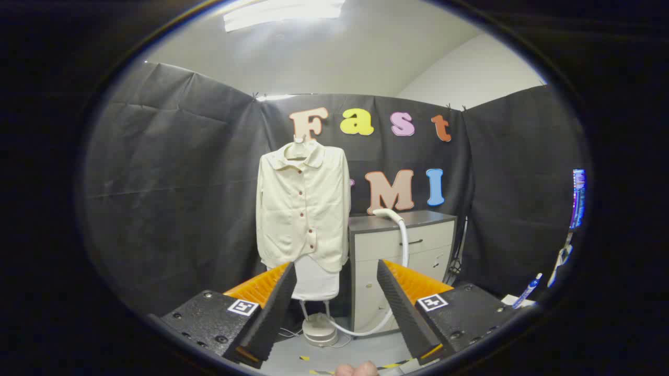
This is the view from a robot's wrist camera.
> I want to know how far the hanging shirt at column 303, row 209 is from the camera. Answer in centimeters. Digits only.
69.8
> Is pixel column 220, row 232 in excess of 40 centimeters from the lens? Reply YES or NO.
YES
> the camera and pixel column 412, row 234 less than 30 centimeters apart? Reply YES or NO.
NO
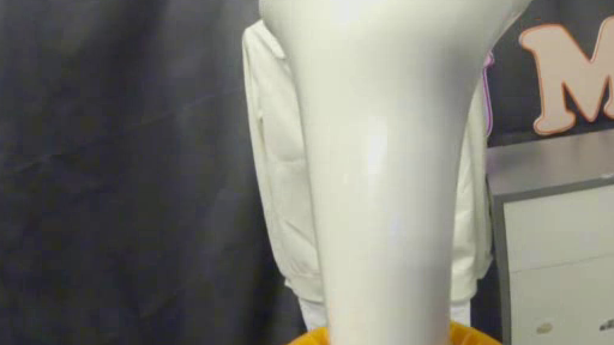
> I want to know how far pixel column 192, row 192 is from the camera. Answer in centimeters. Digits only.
81.9
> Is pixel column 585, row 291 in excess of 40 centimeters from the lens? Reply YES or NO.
YES
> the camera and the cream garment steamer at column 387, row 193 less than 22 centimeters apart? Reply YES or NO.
YES
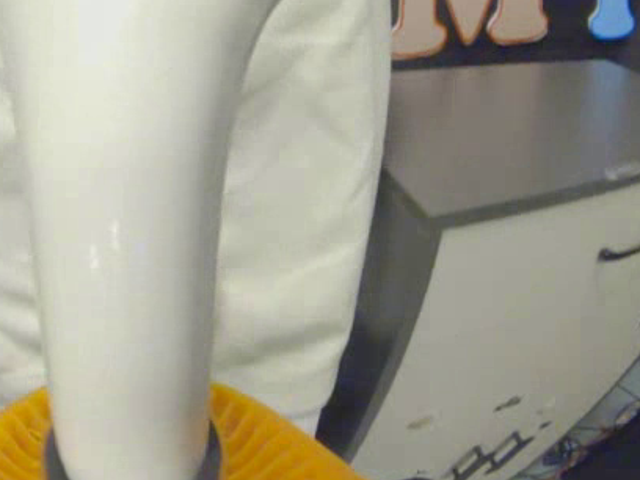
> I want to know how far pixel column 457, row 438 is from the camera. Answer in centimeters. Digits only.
60.7
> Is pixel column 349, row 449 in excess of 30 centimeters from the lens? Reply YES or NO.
YES
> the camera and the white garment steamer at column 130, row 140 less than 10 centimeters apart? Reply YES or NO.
YES
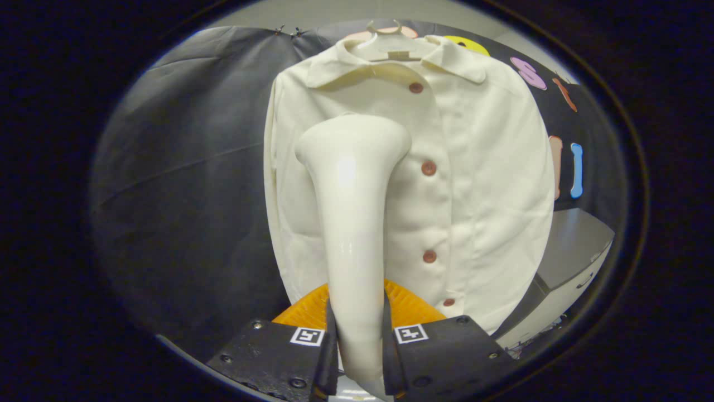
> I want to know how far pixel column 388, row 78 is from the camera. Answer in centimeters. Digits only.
15.2
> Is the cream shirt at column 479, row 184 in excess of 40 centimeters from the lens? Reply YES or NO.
NO
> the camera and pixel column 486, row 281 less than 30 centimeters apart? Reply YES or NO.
YES
